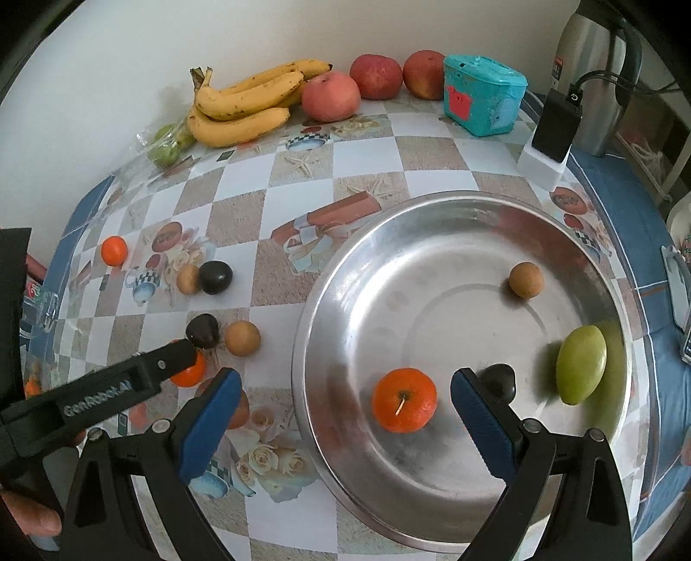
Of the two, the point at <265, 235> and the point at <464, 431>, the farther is the point at <265, 235>.
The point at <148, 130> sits 0.345 m from the camera.
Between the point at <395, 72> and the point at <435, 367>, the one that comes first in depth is the point at <435, 367>.
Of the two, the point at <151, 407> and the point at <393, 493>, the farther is the point at <151, 407>.
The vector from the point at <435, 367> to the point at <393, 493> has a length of 0.086 m.
